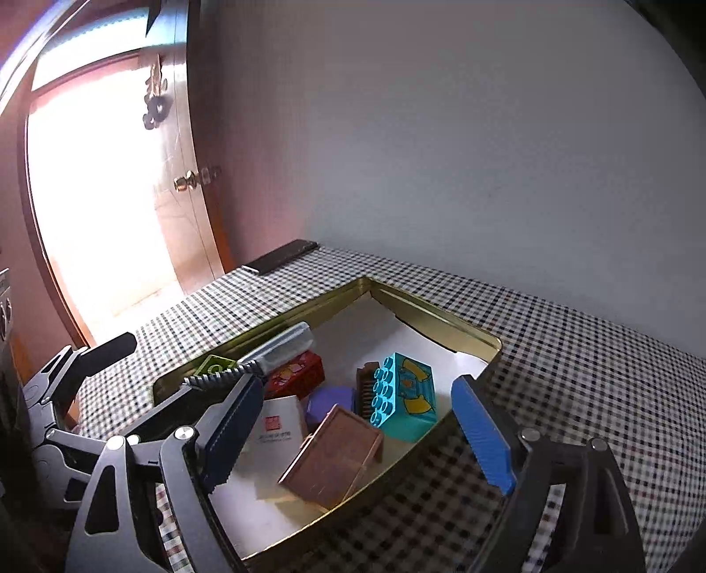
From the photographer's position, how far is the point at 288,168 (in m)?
0.569

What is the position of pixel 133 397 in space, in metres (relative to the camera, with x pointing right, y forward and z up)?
(-0.276, 0.234, -0.118)

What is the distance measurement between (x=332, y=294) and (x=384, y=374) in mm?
132

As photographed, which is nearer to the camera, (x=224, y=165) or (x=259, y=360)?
(x=259, y=360)

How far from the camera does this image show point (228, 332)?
33.7 centimetres

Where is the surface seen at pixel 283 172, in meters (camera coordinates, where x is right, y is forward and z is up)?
(-0.176, 0.584, 0.314)

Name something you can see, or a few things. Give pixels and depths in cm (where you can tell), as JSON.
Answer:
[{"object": "purple block", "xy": [328, 403]}, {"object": "teal brick", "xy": [404, 396], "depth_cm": 18.0}, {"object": "gold tin tray", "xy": [436, 315], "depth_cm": 26.0}, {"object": "black phone", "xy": [282, 255], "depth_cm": 53.0}, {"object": "brown flat box", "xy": [335, 459], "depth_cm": 14.4}]

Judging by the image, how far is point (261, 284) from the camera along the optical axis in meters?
0.444

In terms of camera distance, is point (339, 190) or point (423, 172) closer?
point (423, 172)

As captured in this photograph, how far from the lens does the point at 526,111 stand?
23.5 cm

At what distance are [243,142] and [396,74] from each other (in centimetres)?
50.1

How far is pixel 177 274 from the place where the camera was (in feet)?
3.817

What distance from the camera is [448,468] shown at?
0.167 metres

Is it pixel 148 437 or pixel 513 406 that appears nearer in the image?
pixel 148 437

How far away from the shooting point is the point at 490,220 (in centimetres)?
35.3

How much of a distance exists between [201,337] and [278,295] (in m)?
0.135

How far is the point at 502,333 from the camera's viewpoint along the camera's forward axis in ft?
0.943

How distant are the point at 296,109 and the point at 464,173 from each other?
0.387 metres
